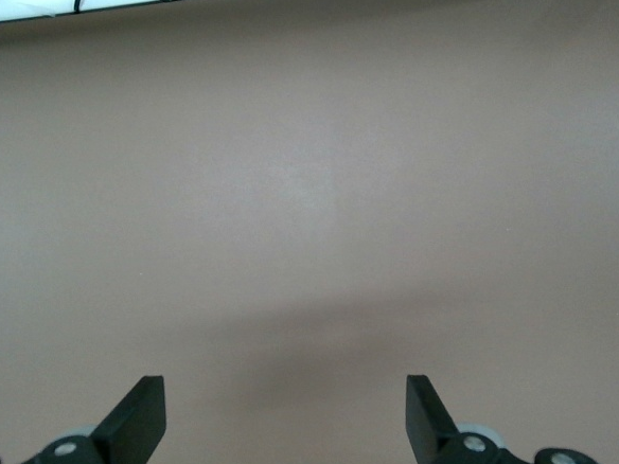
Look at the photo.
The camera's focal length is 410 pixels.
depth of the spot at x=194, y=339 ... 54.3 cm
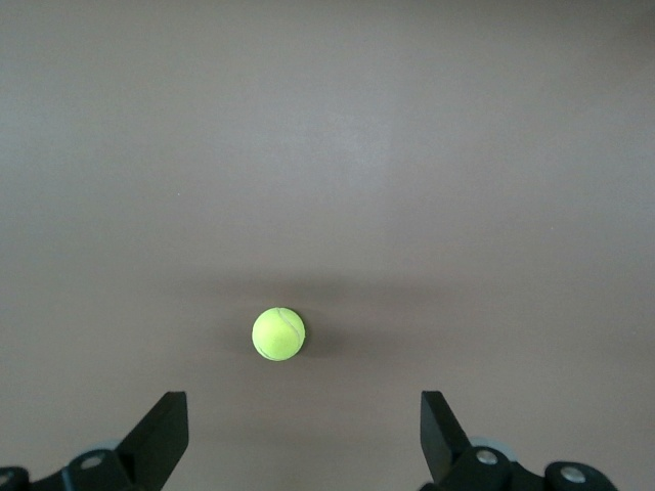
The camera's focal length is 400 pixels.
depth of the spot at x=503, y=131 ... 50.0 cm
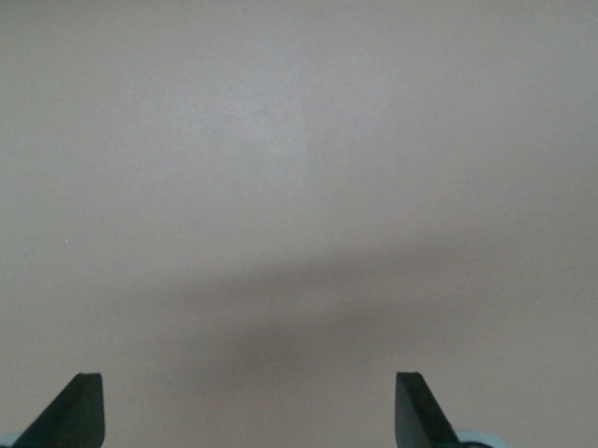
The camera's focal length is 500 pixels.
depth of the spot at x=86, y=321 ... 52.7 cm
